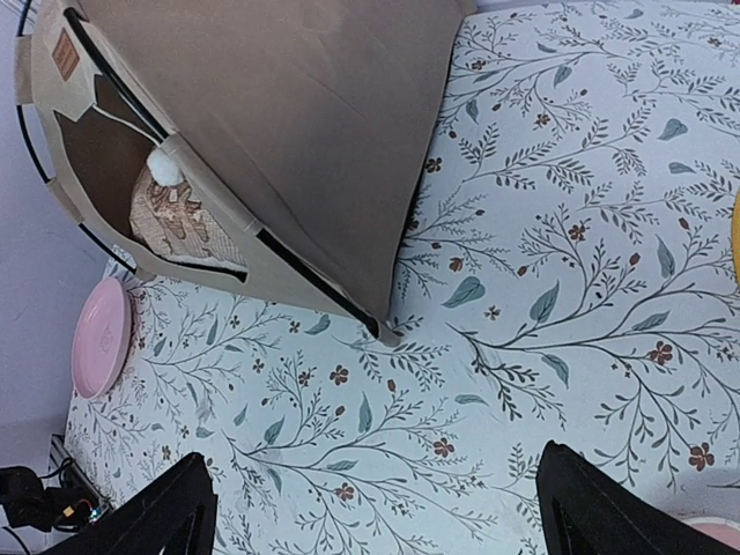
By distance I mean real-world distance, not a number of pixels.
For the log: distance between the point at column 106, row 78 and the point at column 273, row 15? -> 13.3 centimeters
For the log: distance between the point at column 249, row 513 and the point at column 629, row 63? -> 55.2 centimeters
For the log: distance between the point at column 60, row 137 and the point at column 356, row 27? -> 31.1 centimeters
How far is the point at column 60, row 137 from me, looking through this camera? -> 29.6 centimeters
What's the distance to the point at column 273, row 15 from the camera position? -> 23.3 centimeters
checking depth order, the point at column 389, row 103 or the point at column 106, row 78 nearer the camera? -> the point at column 106, row 78
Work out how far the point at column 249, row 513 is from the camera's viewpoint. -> 30.8 centimeters
